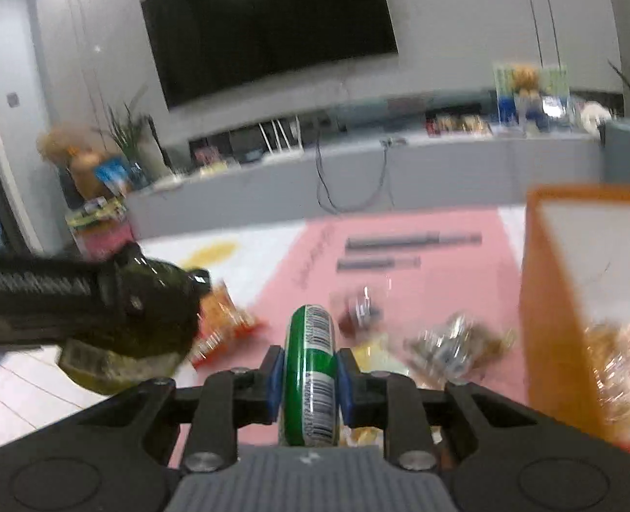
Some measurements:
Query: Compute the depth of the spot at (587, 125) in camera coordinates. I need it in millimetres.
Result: Approx. 1145 mm.
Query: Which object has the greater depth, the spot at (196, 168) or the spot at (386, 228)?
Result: The spot at (196, 168).
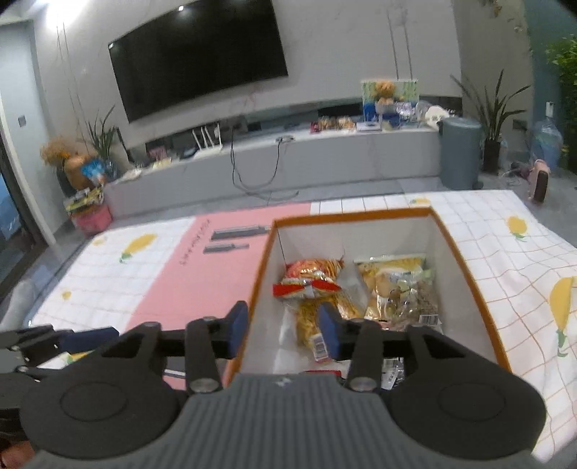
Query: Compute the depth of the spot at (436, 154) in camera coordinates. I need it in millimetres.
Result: Approx. 1373 mm.
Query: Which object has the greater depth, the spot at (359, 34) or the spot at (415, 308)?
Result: The spot at (359, 34).
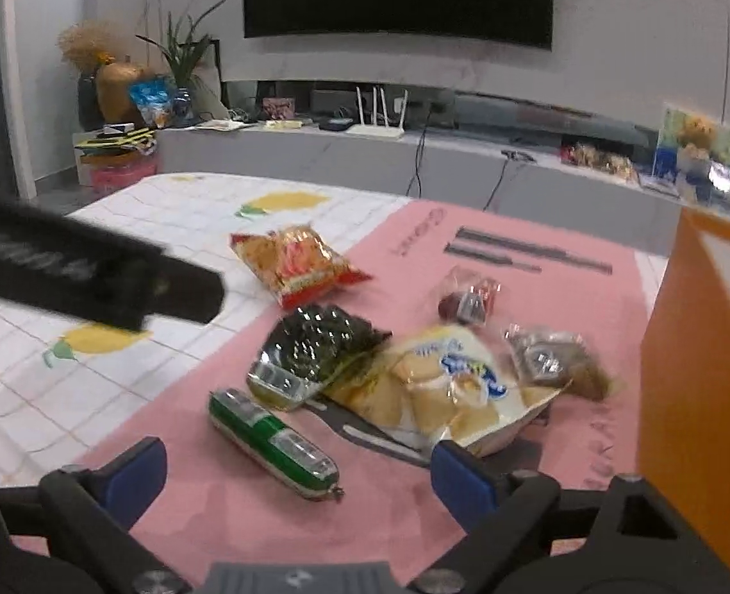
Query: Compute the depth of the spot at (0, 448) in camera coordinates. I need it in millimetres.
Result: Approx. 202 mm.
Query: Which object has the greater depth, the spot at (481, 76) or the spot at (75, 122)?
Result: The spot at (75, 122).
